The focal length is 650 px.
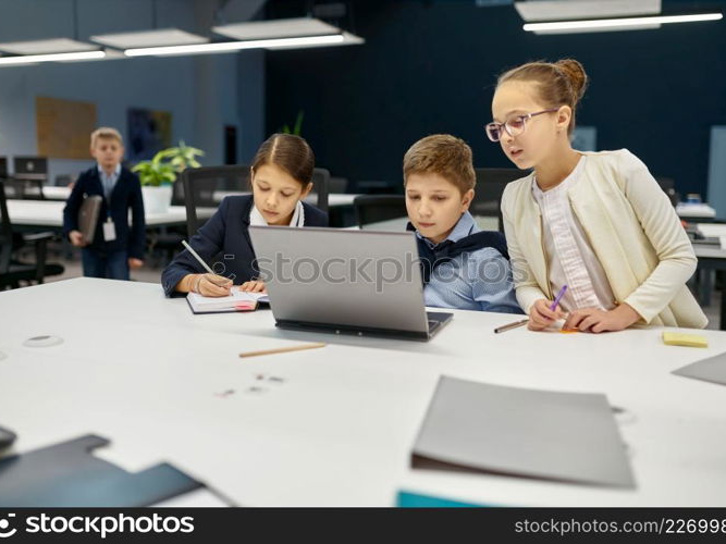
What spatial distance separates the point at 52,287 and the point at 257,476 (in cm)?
119

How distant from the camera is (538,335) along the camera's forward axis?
1.16 metres

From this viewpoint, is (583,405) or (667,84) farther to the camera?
(667,84)

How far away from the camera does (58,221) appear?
3350 millimetres

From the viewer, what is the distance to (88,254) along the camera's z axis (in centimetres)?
335

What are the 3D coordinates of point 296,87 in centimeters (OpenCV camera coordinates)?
(-100, -278, 974)

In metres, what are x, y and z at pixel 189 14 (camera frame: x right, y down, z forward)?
(-2.49, -3.70, 9.31)

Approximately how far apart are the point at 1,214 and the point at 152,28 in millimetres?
6377

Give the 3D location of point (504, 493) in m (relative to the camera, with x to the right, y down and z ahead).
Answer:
(0.13, 0.20, 0.59)

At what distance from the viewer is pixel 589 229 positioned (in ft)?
4.51

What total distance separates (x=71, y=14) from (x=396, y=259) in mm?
8016

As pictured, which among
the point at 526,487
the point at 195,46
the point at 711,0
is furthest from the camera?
the point at 711,0

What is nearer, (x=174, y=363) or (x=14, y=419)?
(x=14, y=419)

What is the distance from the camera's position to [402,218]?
2.35 metres

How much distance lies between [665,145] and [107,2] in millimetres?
7114

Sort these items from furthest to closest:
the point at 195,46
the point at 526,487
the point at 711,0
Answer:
the point at 711,0 → the point at 195,46 → the point at 526,487

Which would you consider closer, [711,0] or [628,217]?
[628,217]

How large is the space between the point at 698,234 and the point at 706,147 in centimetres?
610

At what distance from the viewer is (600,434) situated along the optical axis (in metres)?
0.69

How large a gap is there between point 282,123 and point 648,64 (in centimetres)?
516

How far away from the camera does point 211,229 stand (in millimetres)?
1744

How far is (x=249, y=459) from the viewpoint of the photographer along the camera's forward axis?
655mm

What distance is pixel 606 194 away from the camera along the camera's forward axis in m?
1.36
